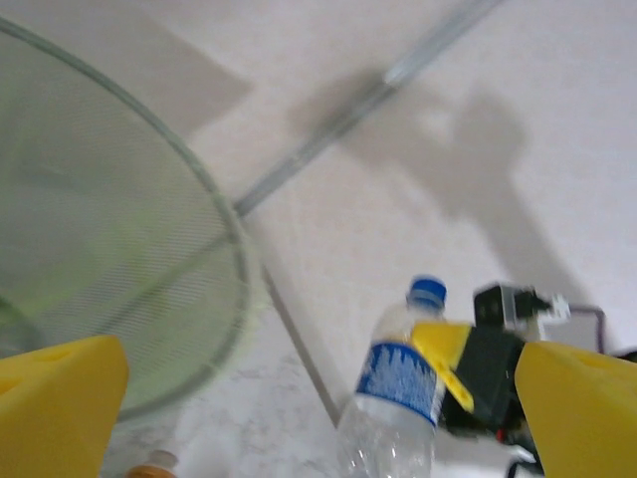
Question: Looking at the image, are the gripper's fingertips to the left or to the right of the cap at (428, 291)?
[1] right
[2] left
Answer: 2

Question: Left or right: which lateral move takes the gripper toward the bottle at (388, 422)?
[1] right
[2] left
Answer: 1

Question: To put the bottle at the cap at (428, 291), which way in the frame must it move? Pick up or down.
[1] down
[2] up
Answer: 2

